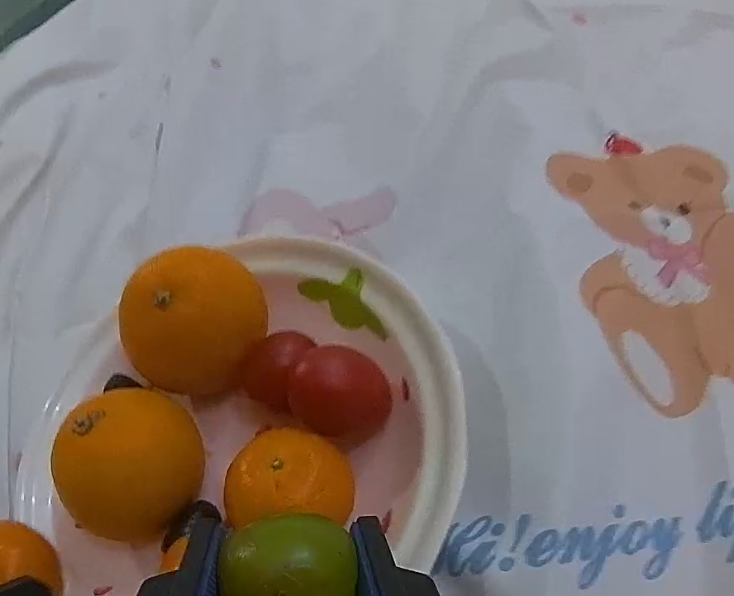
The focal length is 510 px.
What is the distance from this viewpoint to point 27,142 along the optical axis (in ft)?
1.199

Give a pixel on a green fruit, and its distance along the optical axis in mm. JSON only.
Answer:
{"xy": [289, 576], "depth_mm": 92}

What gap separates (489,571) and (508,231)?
0.427 ft

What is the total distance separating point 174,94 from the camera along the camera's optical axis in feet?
1.002

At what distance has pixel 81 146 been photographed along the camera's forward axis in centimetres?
36.6

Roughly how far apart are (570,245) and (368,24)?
26.0 cm

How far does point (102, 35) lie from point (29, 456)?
18.10 inches

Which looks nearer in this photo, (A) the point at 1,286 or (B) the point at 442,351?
(B) the point at 442,351

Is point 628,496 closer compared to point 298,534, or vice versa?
point 298,534

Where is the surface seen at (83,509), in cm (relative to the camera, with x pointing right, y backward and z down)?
(-10.1, -15.1, 7.3)

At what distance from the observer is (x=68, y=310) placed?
25.7 cm

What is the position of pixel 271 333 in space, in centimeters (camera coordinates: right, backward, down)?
(-3.7, -19.6, 1.4)

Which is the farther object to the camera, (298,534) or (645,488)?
(645,488)

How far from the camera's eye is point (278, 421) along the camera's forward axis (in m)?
0.191

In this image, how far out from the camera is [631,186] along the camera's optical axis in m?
0.206

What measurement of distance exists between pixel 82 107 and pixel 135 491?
0.406 m

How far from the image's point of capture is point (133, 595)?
160mm

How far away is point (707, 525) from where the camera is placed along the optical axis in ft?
0.412
